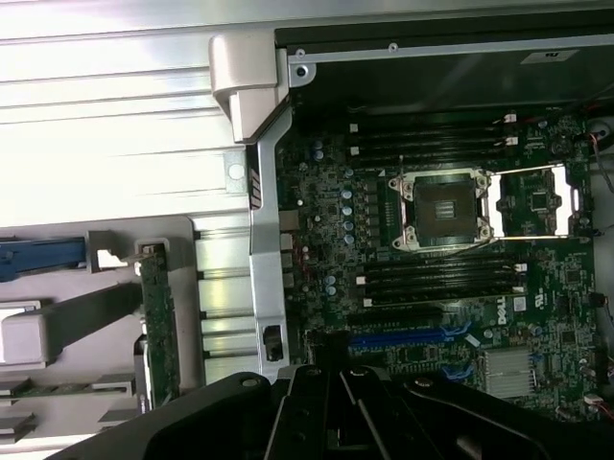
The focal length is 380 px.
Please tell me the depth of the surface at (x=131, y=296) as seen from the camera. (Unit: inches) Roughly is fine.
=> 14 inches
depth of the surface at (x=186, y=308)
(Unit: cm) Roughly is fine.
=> 37 centimeters
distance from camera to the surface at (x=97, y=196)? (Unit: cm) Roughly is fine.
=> 37 centimeters
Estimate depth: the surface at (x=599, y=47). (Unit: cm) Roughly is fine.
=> 21 centimeters
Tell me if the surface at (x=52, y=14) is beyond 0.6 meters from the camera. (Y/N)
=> N
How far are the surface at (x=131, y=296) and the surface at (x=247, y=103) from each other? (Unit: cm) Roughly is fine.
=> 25 centimeters
